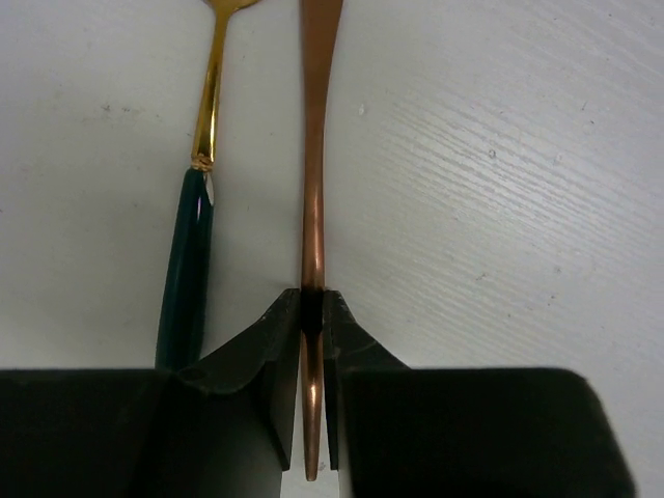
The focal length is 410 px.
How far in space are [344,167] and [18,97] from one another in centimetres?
11.8

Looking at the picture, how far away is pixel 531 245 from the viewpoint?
152mm

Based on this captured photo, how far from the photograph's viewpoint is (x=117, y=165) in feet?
0.48

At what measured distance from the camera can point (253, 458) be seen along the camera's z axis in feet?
0.21

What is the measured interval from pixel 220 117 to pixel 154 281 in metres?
0.07

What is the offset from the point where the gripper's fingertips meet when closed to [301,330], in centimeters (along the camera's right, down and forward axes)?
(-0.6, 1.2, 0.1)

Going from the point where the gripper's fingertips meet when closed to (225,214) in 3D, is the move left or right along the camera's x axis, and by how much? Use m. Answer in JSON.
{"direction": "left", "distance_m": 0.034}

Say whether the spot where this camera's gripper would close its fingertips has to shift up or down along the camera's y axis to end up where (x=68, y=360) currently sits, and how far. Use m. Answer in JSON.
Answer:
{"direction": "down", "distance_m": 0.025}

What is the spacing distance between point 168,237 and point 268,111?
0.192 feet

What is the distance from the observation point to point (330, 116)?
144 millimetres

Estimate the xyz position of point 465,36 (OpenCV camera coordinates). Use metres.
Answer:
(0.046, -0.076, 0.140)

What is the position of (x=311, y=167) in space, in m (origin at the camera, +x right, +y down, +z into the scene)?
(-0.008, -0.031, 0.144)

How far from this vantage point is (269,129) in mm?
144

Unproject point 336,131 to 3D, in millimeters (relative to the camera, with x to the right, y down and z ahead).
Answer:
(1, -44, 145)

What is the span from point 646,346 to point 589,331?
0.96 inches

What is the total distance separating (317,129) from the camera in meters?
0.14

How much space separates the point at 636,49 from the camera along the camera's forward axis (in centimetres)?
14.2

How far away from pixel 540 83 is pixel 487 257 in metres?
0.07

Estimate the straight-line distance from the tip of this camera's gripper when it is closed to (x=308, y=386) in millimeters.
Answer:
35

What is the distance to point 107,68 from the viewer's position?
0.461 feet

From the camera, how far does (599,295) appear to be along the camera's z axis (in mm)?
156

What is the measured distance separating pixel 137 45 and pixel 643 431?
24.5 cm
